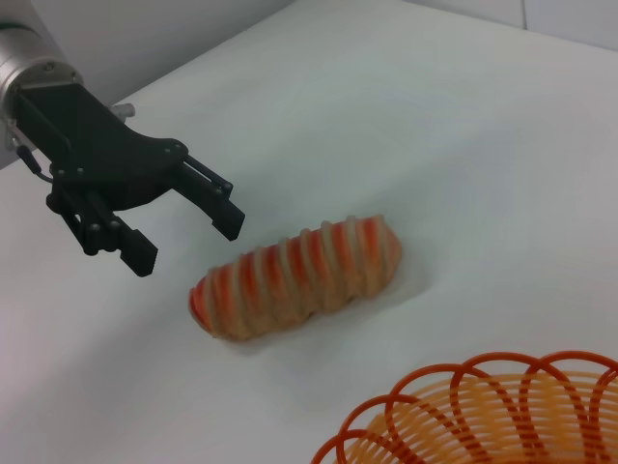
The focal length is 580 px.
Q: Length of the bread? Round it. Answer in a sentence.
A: Measured along its longest side, the bread is about 14 cm.
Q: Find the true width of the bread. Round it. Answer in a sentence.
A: The width of the bread is 5 cm.
